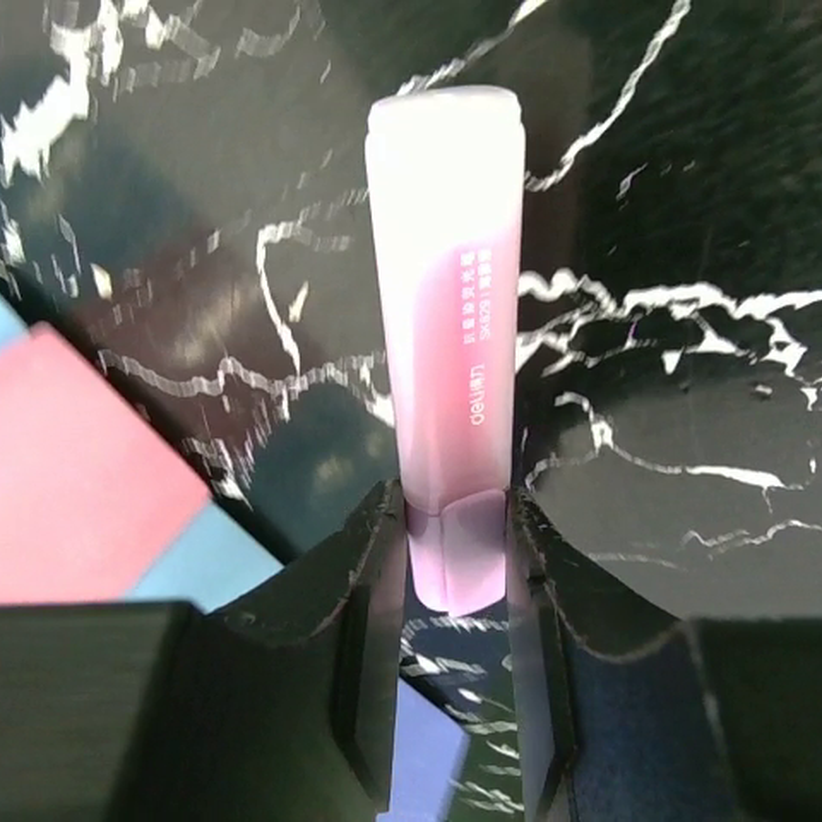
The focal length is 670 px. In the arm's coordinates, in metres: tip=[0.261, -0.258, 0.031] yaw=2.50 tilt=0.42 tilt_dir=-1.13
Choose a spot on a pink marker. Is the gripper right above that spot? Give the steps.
Pink marker: pixel (442, 149)
Spot straight below the gripper: (461, 503)
Offset right in the image ≈ 0.002 m
Offset up in the image ≈ 0.080 m
Image right, in the arm's axes = (cos(yaw), sin(yaw)) = (cos(2.50), sin(2.50)) = (-0.801, 0.598)
Image up, in the arm's axes = (-sin(yaw), cos(yaw)) = (-0.598, -0.801)
Move = offset right × image right + offset up × image up = 0.002 × (-0.801, 0.598) + 0.080 × (-0.598, -0.801) = (-0.049, -0.063) m
Target = tip + move = (0.261, -0.258) + (-0.049, -0.063) = (0.212, -0.321) m
Distance to move = √((-0.049)² + (-0.063)²) = 0.080 m
Lined up (within 0.02 m)? 0.080 ≥ 0.02, so no
